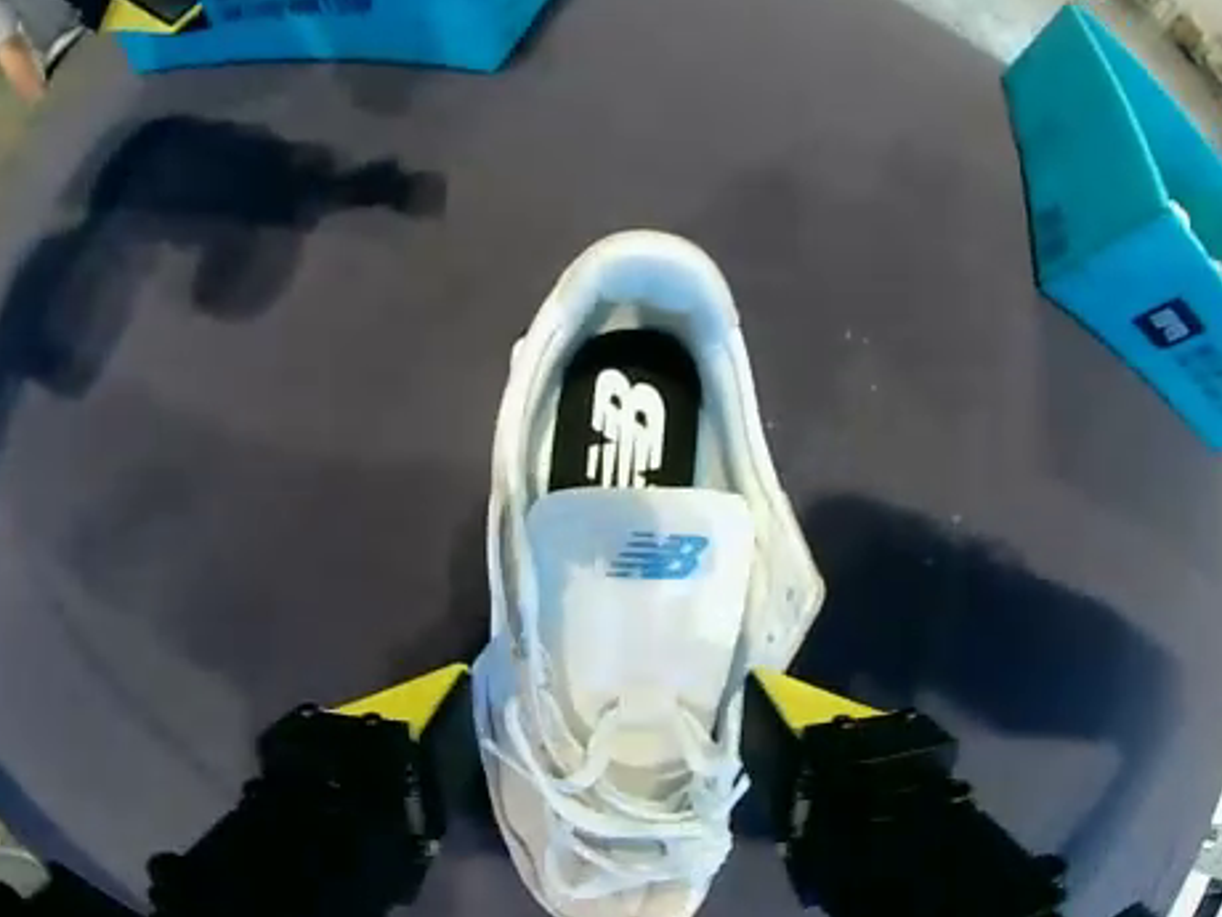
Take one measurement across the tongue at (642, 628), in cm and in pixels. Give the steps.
Physical size ≈ 5.7 cm
Edge pixels: (537, 628), (739, 628)
Apparent size = 739 - 537 = 202 px
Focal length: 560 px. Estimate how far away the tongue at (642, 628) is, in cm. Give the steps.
Depth = focal length × physical size / apparent size = 560 × 5.7 / 202 = 15.8 cm
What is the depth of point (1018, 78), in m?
0.337
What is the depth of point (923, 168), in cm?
31.8
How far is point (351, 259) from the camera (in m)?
0.259
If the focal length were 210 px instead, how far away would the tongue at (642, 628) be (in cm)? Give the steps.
Depth = focal length × physical size / apparent size = 210 × 5.7 / 202 = 5.9 cm
